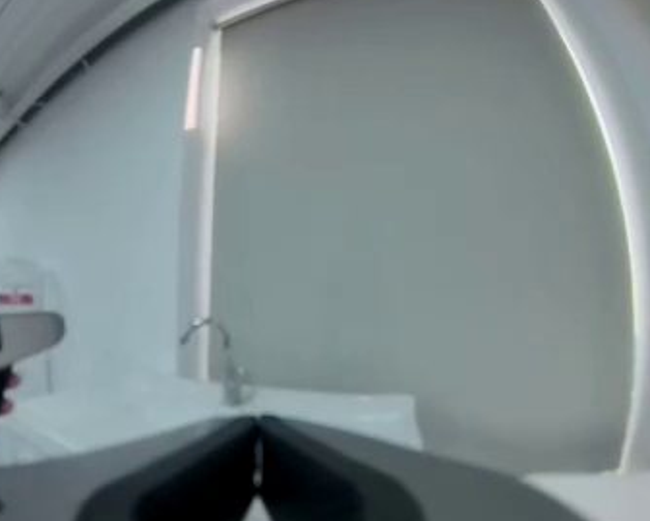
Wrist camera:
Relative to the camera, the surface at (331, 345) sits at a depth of 38 inches.
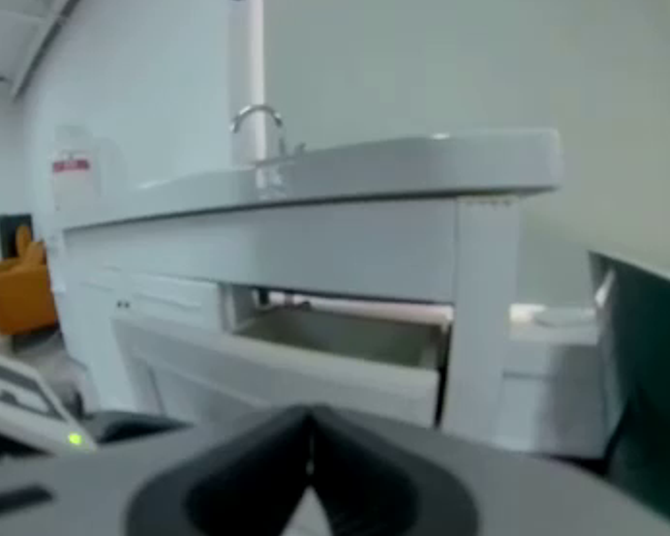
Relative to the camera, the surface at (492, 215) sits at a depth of 9 inches.
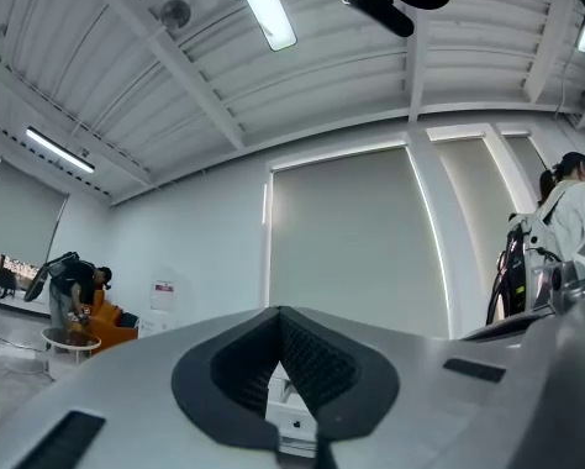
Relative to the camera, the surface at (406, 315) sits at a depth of 52 inches.
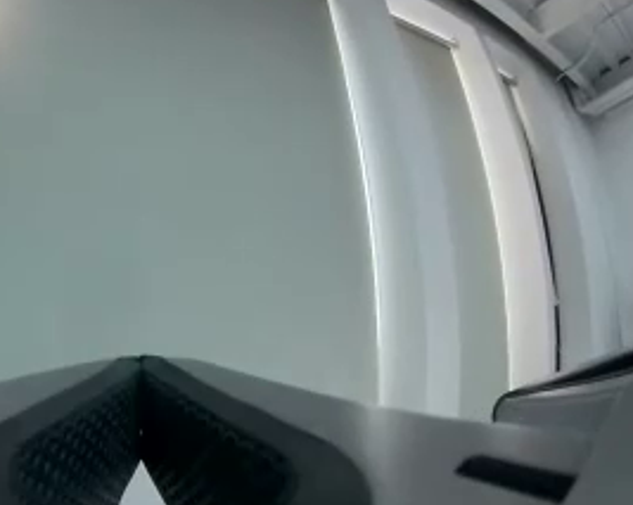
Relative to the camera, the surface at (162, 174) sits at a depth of 37 inches.
